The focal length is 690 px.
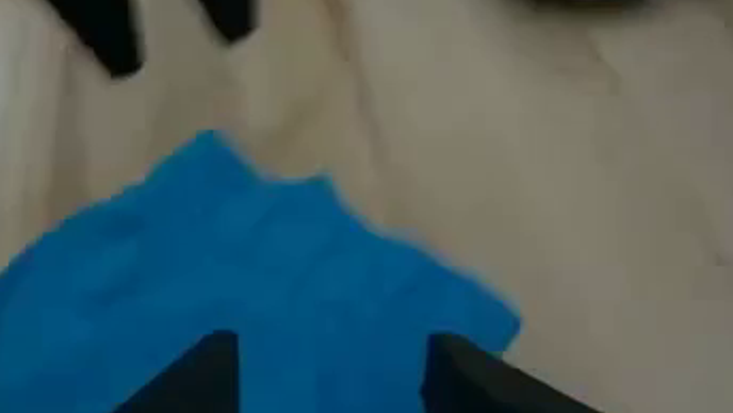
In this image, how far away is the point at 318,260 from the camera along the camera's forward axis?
19.9 centimetres

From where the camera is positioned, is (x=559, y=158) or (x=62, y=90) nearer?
(x=559, y=158)

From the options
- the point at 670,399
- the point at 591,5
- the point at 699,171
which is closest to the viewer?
the point at 670,399

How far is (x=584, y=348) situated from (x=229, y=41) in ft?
0.428

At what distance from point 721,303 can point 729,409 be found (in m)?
0.032

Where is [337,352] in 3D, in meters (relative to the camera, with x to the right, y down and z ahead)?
(-0.008, 0.037, 0.174)

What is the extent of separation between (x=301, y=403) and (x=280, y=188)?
8.1 centimetres

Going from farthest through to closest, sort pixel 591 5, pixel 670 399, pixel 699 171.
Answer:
1. pixel 591 5
2. pixel 699 171
3. pixel 670 399

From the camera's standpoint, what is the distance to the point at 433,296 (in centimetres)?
18.2

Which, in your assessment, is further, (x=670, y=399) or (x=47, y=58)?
(x=47, y=58)

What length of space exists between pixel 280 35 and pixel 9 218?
0.485ft

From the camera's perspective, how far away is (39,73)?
13.64 inches

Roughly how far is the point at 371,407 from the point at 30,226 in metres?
0.187

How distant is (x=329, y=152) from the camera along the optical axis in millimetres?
272

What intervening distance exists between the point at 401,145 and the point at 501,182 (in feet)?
0.136

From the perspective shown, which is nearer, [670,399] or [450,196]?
[670,399]

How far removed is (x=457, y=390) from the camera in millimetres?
93

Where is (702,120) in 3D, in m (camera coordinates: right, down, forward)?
(0.112, -0.029, 0.248)

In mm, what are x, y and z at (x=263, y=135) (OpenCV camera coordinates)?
(-43, -29, 285)

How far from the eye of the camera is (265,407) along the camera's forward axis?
16.5cm

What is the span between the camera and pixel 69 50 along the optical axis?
355mm

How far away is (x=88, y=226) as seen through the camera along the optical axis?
22.1 cm

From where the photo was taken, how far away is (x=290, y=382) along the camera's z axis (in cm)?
16.9
